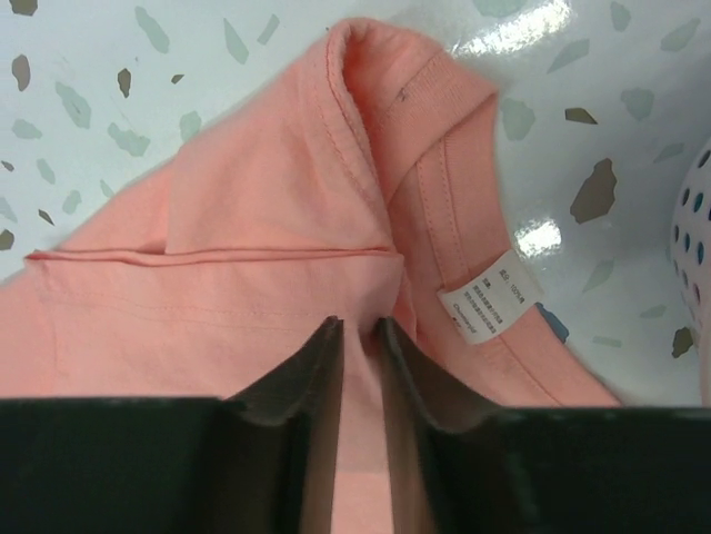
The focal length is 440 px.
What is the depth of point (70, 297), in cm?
19.9
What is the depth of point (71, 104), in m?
0.180
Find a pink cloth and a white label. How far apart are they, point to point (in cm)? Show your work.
Pink cloth: at (341, 197), depth ~ 14.8 cm
White label: at (484, 306), depth ~ 17.2 cm
Gap across the image ~ 6.7 cm
Depth gap = 17.2 - 14.8 = 2.4 cm
Straight-line distance = sqrt(gap across the image**2 + depth gap**2) = sqrt(6.7**2 + 2.4**2) = 7.1 cm
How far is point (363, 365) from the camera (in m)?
0.160
